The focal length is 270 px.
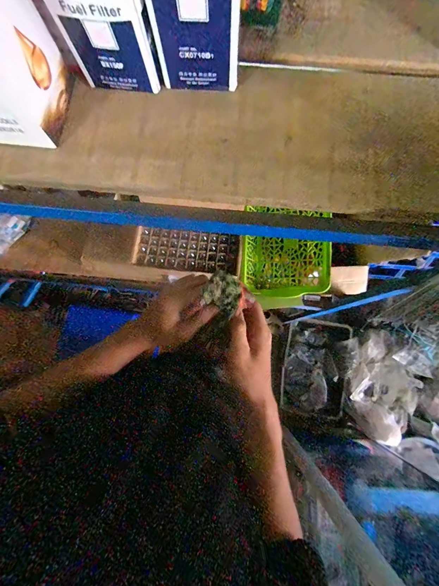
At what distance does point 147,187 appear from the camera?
0.31 metres

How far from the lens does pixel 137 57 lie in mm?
288

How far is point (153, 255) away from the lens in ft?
2.27

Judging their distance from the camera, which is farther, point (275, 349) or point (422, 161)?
point (275, 349)

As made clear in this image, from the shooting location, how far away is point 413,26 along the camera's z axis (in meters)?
0.34

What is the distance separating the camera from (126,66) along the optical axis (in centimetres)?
29.5

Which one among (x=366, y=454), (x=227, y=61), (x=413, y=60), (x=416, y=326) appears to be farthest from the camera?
(x=416, y=326)

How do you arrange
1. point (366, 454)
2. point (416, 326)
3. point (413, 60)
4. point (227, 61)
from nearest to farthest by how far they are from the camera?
point (227, 61)
point (413, 60)
point (366, 454)
point (416, 326)

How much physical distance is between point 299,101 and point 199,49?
0.405ft

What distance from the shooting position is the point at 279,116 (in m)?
0.32

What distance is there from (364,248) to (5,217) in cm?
100.2

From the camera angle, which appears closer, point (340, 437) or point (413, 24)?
point (413, 24)

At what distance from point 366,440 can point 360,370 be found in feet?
0.90

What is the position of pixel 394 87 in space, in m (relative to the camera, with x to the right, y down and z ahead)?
(0.210, -0.246, 0.328)

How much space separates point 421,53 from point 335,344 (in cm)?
108.7

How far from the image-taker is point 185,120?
0.32 meters

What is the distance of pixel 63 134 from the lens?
314 mm

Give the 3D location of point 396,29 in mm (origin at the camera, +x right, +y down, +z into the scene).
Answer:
(220, -328, 341)

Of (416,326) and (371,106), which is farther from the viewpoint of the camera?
(416,326)

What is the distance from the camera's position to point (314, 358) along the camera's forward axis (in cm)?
126.1

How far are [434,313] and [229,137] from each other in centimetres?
125.8

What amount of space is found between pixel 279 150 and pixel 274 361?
3.551 feet

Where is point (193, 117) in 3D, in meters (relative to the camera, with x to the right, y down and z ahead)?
(-0.030, -0.203, 0.318)
